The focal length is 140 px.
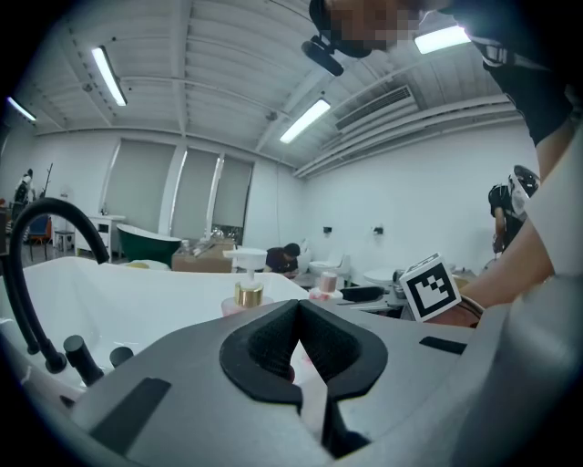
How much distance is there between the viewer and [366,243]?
7.387ft

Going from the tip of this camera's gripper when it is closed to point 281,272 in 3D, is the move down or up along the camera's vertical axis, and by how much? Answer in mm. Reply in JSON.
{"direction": "down", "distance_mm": 498}

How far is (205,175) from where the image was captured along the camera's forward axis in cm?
267.9

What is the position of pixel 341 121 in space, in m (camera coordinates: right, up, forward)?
(0.754, 1.782, 1.803)

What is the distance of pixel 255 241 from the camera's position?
10.799 ft

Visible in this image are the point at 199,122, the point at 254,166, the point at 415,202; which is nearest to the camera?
the point at 415,202

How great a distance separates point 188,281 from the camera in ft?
1.97

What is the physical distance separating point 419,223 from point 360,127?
5.737 ft

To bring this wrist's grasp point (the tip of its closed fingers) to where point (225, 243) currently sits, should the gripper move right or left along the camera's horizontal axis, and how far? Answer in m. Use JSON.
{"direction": "left", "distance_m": 0.896}

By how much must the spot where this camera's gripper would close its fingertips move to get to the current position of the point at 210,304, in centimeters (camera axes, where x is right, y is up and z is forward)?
(-35.4, -24.5, 37.4)

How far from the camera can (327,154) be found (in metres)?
2.52

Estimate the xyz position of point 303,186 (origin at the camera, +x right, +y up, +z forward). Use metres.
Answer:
(0.283, 1.357, 3.944)

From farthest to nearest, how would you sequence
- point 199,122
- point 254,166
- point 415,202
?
1. point 254,166
2. point 199,122
3. point 415,202

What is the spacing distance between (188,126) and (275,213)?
2.89 metres

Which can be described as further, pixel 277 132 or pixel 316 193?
pixel 316 193

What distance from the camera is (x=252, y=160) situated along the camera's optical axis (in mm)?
3155

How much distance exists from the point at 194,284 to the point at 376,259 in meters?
2.39

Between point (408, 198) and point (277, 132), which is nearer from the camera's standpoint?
point (408, 198)

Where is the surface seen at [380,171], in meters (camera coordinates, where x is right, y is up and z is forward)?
(1.517, 1.084, 2.082)

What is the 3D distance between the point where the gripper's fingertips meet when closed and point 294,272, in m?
1.97

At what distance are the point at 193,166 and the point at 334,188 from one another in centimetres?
324.5

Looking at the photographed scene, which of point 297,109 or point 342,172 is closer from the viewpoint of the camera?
point 297,109

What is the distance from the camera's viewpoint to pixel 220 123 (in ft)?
7.09

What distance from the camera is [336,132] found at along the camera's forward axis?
2.29 meters

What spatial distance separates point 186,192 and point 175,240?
1197mm

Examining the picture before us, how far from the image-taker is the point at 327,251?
3.01m

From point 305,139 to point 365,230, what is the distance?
7.366ft
